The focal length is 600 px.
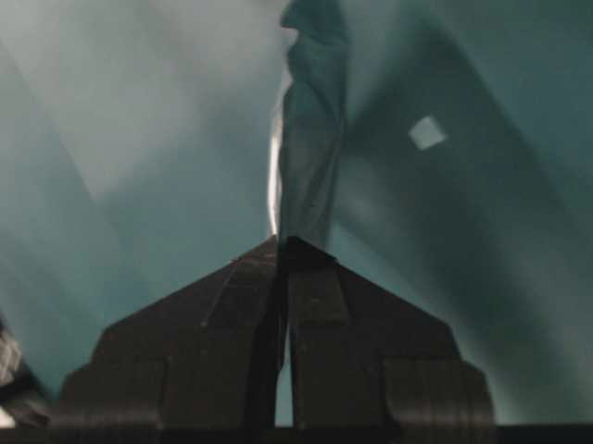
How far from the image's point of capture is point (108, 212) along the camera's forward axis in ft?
1.252

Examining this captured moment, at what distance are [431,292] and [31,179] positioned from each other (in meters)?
0.276

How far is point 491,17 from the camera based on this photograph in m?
0.268

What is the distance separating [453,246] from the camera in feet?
0.958

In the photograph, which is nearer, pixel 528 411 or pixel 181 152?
pixel 528 411

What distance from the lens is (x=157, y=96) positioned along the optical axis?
351mm

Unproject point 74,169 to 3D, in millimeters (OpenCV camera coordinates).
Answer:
(-141, -39, 389)

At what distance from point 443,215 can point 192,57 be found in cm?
16.4

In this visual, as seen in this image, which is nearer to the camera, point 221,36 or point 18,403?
point 221,36

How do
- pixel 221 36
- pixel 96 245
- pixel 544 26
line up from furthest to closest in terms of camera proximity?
pixel 96 245
pixel 221 36
pixel 544 26

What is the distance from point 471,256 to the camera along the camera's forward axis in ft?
0.949

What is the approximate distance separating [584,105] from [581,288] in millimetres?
80

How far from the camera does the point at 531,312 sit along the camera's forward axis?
0.281 meters

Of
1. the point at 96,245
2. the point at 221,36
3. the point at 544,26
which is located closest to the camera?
the point at 544,26

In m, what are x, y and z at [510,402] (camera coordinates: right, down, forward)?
(0.106, 0.084, 0.293)

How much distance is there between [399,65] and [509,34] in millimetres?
51

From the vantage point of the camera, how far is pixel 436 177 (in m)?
0.290

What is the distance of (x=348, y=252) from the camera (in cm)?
31.5

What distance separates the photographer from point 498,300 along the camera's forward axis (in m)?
0.287

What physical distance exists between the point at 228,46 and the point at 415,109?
0.109m

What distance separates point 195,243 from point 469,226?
15.8 cm

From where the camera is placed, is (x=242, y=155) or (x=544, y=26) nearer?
(x=544, y=26)

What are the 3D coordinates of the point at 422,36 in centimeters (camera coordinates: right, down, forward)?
(6.1, -9.2, 28.4)
